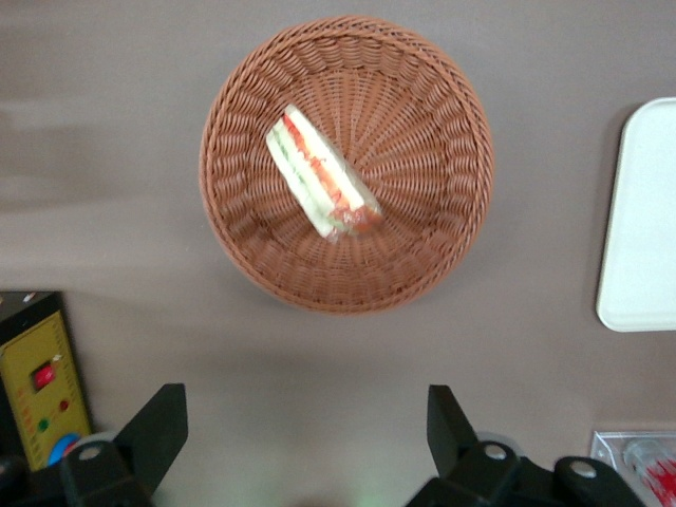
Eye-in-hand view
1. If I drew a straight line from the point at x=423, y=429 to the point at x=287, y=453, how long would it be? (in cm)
roughly 19.6 cm
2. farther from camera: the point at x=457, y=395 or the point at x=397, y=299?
The point at x=457, y=395 is the farther one.
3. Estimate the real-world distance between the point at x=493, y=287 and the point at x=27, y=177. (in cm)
Around 56.7 cm, point to point.
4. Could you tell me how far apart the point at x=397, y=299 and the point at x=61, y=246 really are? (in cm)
Just about 41.3 cm.
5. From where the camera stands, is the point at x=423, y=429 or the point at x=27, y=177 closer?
That would be the point at x=27, y=177.
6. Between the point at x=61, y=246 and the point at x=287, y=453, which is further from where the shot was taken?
The point at x=287, y=453 is the more distant one.
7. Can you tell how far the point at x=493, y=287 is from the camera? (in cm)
That's 49.8 cm.
